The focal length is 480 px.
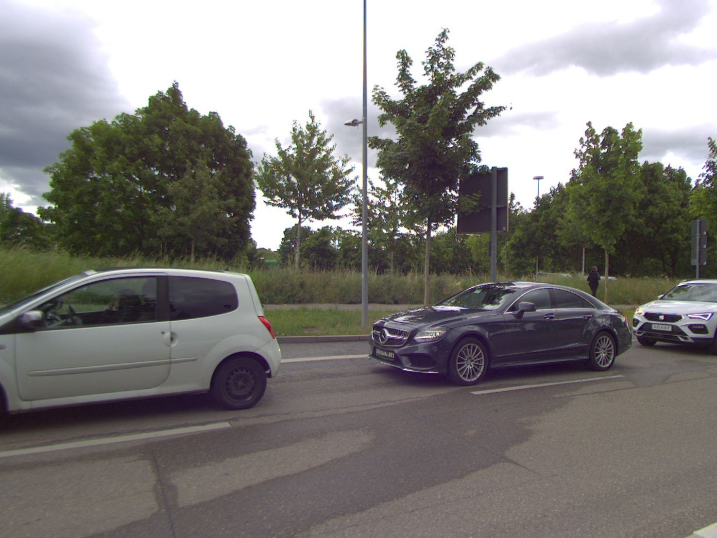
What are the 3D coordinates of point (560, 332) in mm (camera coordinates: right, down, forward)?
(3135, 943, 7309)

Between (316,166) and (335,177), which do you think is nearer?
(316,166)

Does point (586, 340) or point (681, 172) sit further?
point (681, 172)

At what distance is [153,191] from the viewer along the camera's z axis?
25718 millimetres

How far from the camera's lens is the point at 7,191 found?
7261 centimetres

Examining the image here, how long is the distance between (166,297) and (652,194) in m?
36.0

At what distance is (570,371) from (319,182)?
11980 mm

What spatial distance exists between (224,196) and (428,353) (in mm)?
18095

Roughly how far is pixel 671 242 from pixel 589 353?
35717 millimetres

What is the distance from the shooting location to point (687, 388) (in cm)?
629

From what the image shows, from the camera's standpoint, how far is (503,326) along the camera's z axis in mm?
6757

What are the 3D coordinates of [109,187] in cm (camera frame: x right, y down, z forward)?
(-1010, -316, 1980)

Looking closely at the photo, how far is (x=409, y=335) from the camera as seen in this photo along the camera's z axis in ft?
21.8

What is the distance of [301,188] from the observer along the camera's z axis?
58.0 feet

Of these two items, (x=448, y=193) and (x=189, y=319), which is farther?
(x=448, y=193)

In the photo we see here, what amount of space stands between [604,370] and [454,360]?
2.81m

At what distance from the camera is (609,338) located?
8.01 meters

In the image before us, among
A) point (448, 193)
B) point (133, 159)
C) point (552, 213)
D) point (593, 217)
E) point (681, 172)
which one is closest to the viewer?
point (448, 193)

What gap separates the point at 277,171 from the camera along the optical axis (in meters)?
18.4

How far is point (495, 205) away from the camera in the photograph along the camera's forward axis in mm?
13504

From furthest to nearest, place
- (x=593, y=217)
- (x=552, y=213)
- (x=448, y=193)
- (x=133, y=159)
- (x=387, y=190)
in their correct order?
(x=552, y=213) > (x=387, y=190) > (x=133, y=159) > (x=593, y=217) > (x=448, y=193)

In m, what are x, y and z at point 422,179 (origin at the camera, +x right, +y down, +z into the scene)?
(1.69, -2.25, 12.45)

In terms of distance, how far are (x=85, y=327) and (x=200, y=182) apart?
16585 millimetres
